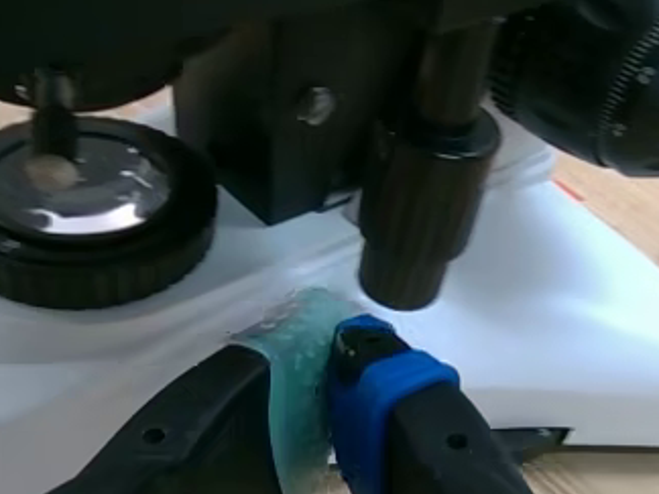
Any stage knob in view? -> yes
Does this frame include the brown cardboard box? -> no
